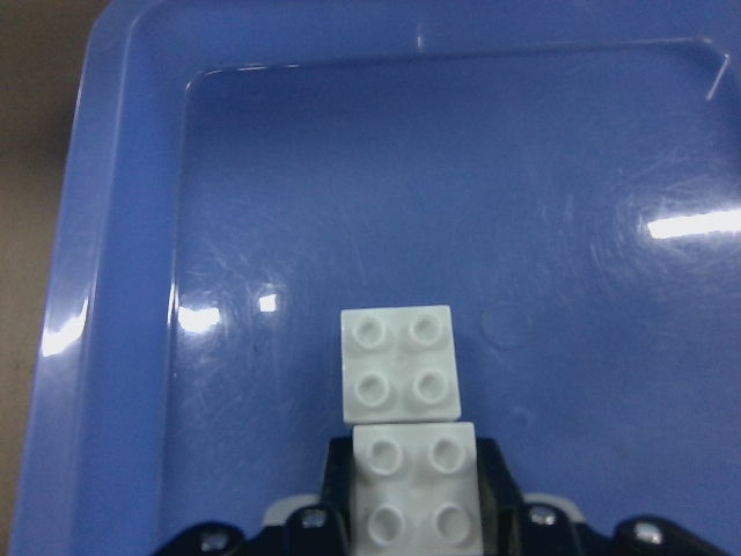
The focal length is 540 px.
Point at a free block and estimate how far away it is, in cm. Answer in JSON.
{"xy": [400, 363], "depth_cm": 15.2}
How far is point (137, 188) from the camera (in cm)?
18.0
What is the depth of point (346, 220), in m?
0.191
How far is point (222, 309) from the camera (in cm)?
17.9
